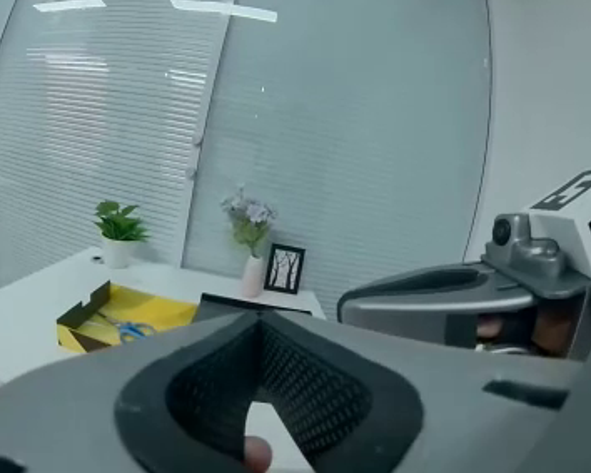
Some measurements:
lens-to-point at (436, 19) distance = 751 millimetres
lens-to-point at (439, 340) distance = 119 millimetres
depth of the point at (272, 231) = 840 millimetres
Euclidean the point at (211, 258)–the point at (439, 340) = 798 millimetres
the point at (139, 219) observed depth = 712 millimetres
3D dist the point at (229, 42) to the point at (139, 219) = 673 millimetres
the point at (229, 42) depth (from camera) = 670 millimetres
